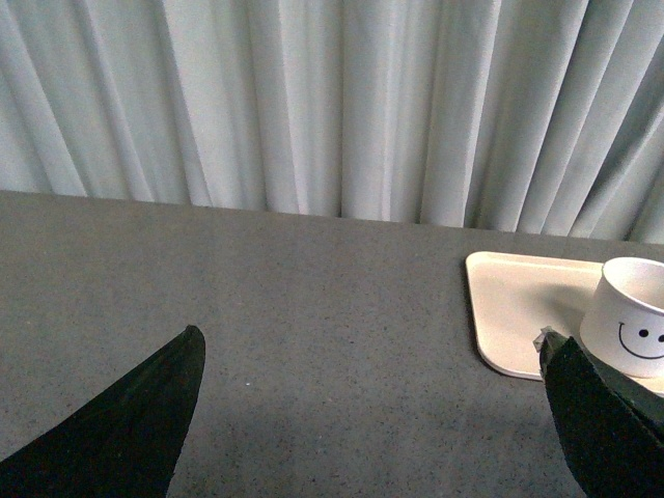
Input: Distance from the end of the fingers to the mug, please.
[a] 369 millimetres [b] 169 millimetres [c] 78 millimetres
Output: [a]
